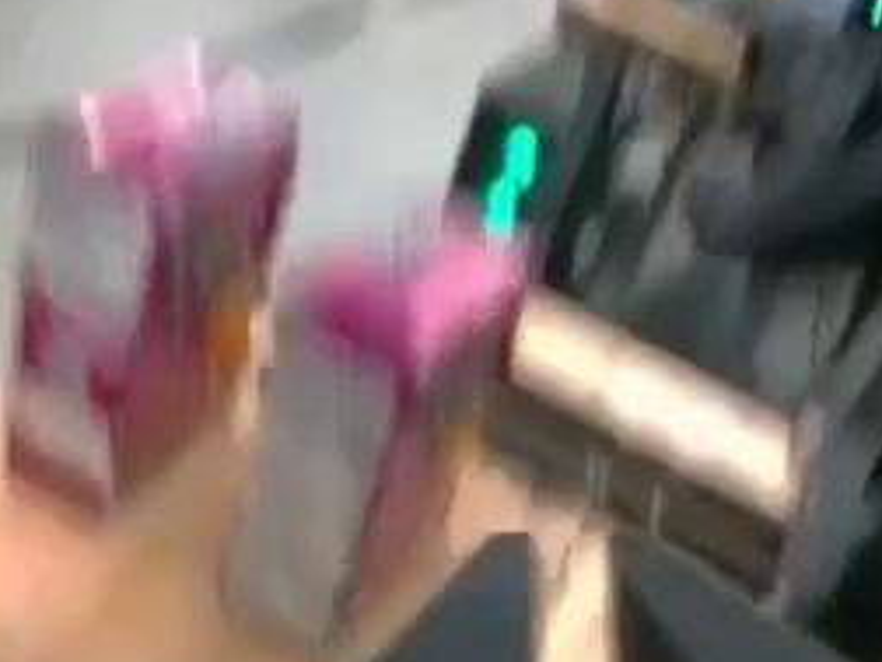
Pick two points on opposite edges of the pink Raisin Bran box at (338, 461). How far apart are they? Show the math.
Real size ≈ 12.3 cm
Endpoints: (270, 629), (431, 237)
Size in pixels = √((431 − 270)² + (629 − 237)²) = 424 px
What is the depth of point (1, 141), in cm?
240.7
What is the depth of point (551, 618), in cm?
60.9
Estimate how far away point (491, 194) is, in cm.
220.7
